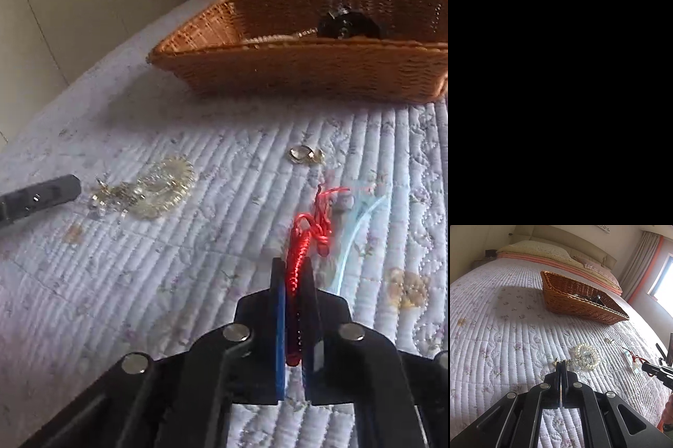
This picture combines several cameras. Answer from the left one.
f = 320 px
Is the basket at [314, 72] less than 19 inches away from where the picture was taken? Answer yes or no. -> yes
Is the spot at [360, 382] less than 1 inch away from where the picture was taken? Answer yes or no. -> no
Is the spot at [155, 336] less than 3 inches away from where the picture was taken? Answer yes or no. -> no
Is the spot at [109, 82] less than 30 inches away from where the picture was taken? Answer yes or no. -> yes
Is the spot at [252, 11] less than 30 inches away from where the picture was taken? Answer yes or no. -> yes
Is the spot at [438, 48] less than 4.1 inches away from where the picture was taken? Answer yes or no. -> no
